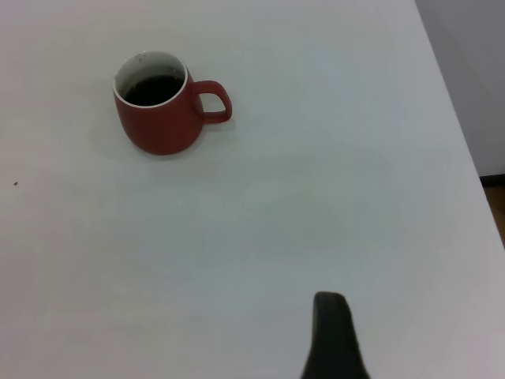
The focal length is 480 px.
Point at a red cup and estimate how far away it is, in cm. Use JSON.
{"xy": [162, 119], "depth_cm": 50.0}
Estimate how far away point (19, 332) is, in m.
0.47
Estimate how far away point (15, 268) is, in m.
0.50
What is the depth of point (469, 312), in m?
0.46
